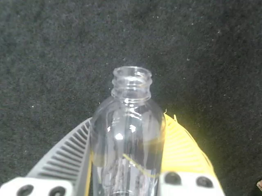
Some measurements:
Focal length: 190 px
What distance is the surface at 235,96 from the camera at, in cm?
13.8 cm.
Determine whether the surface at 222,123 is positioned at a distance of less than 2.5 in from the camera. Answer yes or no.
No.
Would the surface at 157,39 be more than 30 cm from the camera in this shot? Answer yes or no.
No.
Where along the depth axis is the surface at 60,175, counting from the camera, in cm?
8.0 cm.
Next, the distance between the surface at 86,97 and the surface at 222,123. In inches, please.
4.1 in.
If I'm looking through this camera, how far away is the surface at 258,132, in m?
0.151 m.
